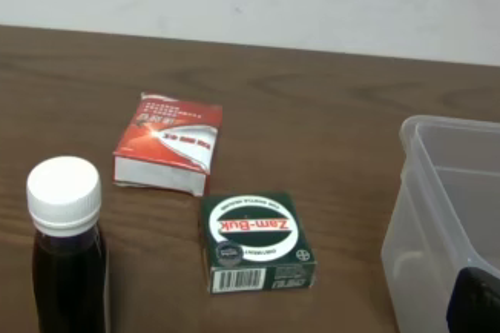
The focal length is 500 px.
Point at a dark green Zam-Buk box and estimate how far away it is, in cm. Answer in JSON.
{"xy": [256, 247], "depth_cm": 29.5}
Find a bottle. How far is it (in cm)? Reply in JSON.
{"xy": [69, 263], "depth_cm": 20.7}
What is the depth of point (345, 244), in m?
0.339
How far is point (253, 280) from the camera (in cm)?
29.4
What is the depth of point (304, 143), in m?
0.441
